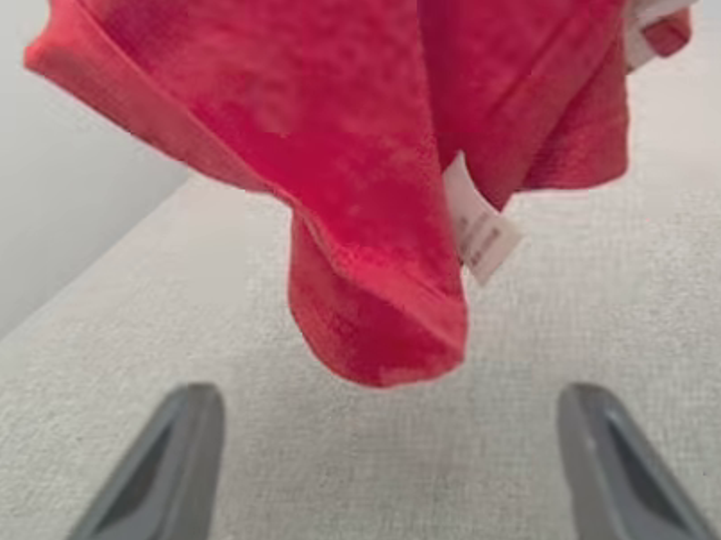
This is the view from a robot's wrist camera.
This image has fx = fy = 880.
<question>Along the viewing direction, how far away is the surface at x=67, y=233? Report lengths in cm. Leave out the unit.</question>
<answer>101</answer>
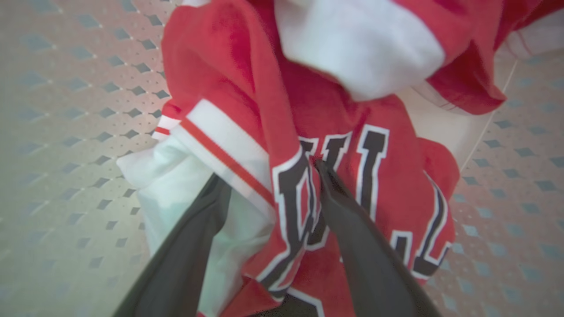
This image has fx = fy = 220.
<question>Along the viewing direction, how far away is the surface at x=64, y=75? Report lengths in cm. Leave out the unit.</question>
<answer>9</answer>
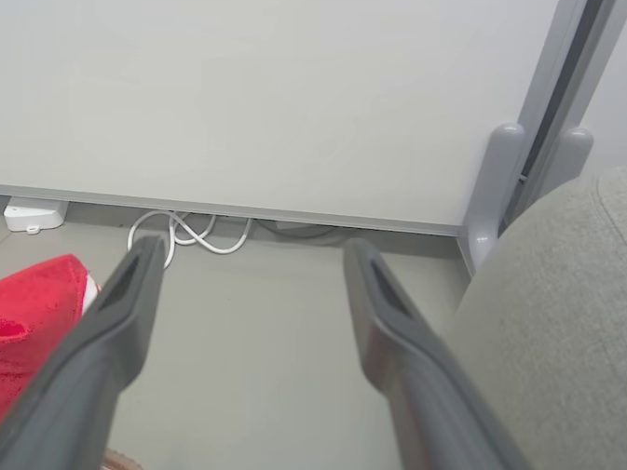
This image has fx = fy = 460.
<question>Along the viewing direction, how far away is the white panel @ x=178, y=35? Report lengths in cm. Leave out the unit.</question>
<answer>54</answer>
